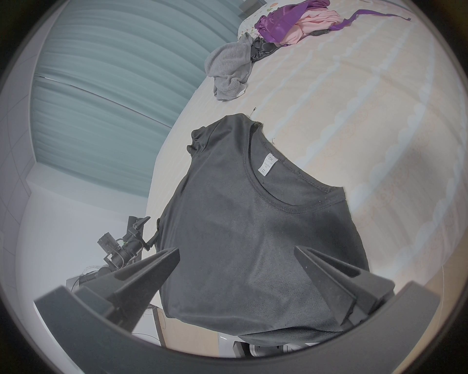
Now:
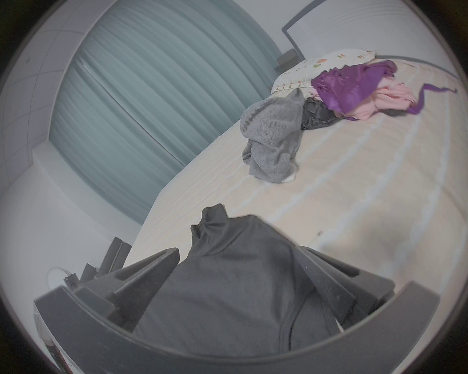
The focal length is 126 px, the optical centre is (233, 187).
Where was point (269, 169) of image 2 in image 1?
[225, 89]
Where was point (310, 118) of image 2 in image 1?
[257, 52]
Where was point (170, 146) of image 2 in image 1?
[154, 113]
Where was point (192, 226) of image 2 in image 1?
[188, 146]
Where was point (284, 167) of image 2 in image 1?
[234, 85]
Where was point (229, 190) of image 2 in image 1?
[208, 118]
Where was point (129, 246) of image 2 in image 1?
[144, 219]
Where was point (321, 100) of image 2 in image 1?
[262, 37]
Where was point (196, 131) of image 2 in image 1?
[174, 92]
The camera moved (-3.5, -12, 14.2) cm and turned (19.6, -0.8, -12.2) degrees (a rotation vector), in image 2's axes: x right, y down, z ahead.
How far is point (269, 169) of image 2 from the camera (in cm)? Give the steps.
In image 1: (225, 89)
Lens distortion: too large to triangulate
Depth ≈ 22.1 cm
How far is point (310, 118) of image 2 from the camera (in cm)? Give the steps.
In image 1: (257, 52)
Lens distortion: too large to triangulate
Depth ≈ 27.1 cm
